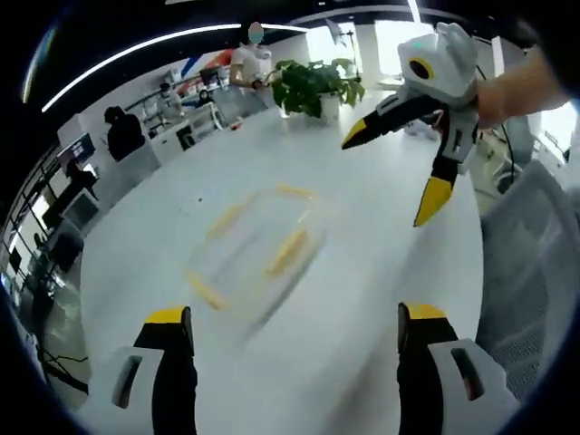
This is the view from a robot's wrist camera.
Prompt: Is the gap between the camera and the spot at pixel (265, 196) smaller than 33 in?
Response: yes

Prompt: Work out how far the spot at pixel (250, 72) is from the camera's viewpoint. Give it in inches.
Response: 42.8 in.

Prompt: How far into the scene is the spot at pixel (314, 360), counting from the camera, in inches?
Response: Maybe 6.6 in.

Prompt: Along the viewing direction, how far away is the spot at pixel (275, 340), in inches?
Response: 7.5 in.

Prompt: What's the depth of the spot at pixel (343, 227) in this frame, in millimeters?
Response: Maybe 300 mm.

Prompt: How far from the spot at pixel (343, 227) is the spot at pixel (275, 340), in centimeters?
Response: Close to 19.6 cm.

